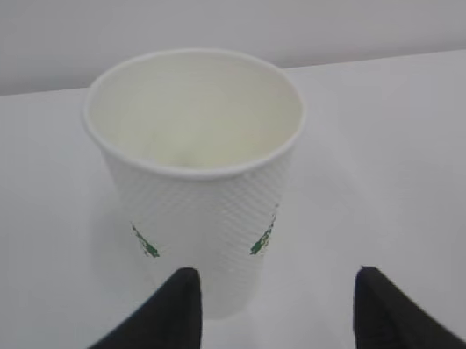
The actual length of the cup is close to 102 mm.
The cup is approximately 71 mm in width.
